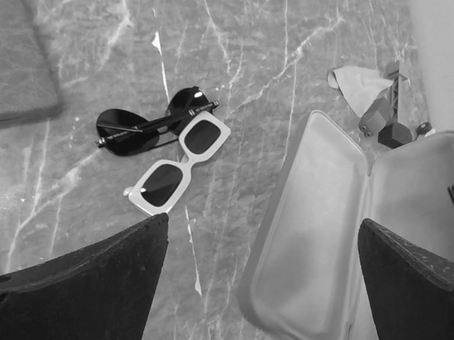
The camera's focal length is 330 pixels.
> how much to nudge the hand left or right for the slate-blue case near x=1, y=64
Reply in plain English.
The TCP must translate sideways to align with the slate-blue case near x=1, y=64, by 0.235 metres to the left.
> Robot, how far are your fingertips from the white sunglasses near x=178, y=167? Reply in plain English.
The gap between the jaw tips and the white sunglasses near x=178, y=167 is about 0.246 metres.
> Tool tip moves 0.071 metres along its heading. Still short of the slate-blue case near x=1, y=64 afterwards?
yes
